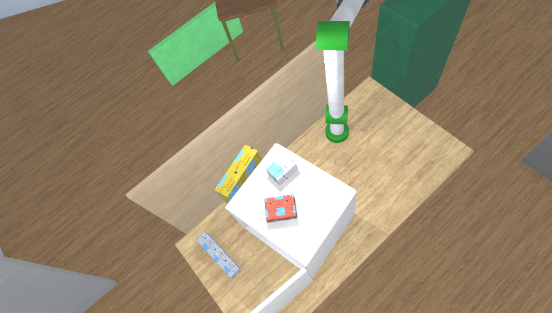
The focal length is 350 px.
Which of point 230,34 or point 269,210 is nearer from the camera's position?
point 269,210

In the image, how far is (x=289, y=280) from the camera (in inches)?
39.47

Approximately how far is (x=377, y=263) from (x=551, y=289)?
2.967 ft

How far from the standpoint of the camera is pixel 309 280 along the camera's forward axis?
1168mm

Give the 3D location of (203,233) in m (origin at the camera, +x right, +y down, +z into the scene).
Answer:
(-0.274, 0.291, 1.336)

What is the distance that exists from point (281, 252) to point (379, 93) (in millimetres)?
783

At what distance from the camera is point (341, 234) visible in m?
1.287

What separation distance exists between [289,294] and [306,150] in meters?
0.579

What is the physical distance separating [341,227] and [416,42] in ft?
3.516

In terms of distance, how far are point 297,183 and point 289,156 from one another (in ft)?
0.324

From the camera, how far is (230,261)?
4.180 ft

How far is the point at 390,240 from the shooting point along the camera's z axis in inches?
84.34

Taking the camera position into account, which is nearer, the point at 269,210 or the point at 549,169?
the point at 269,210

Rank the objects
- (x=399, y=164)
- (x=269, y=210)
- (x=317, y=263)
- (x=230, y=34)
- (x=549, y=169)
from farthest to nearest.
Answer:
(x=230, y=34)
(x=549, y=169)
(x=399, y=164)
(x=317, y=263)
(x=269, y=210)

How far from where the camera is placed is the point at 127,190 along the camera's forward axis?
2593 millimetres

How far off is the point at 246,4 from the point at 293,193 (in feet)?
6.297

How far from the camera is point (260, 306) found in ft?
3.234

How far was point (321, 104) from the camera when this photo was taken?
1910 mm

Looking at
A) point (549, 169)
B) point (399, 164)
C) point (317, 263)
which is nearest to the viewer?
point (317, 263)

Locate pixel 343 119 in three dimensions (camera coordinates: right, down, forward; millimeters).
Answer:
(248, -138, 1304)

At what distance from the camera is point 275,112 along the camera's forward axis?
1.639m

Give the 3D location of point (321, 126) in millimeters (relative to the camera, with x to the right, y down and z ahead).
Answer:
(194, -128, 1495)
